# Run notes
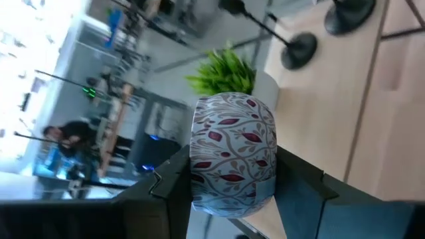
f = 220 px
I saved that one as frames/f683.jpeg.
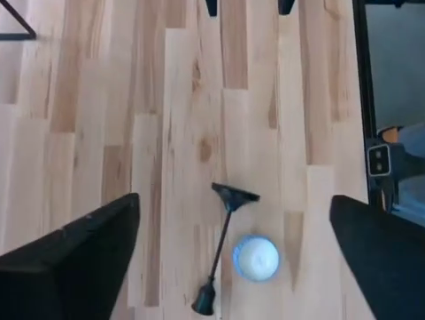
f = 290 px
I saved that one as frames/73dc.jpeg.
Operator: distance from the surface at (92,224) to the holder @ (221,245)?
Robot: 0.37 meters.
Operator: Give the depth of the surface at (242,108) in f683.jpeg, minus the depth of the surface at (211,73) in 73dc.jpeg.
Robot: -0.37 meters.
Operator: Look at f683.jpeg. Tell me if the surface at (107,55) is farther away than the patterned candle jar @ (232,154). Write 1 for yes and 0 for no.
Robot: 1
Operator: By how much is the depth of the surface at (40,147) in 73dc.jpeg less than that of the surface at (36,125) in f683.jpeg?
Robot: 2.65 meters.
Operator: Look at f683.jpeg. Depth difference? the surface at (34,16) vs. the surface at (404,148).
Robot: 2.70 meters.
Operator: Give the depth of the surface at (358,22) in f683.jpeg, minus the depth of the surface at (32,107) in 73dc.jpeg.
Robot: -0.14 meters.
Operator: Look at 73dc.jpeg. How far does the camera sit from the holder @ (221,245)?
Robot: 0.43 meters.
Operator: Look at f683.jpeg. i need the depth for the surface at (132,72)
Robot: 3.73 meters.
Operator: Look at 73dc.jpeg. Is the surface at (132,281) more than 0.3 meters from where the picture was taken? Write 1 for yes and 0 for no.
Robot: 1
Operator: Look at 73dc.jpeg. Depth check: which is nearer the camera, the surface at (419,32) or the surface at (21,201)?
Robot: The surface at (21,201).
